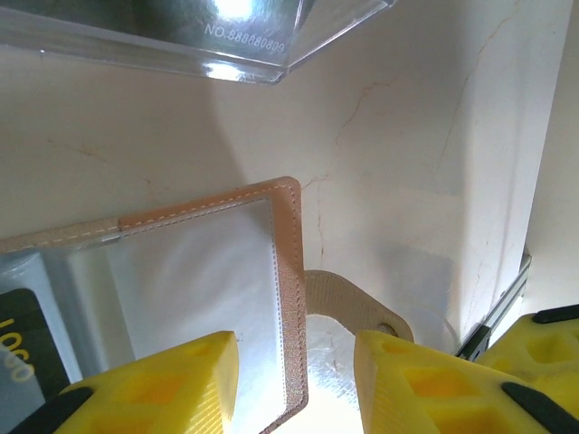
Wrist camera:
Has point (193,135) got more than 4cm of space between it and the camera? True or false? true
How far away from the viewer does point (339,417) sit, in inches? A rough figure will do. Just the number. 8
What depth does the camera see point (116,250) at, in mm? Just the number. 94
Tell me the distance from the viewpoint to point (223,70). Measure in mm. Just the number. 108
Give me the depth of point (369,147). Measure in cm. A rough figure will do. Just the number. 17
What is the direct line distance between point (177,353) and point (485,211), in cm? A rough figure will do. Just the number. 33
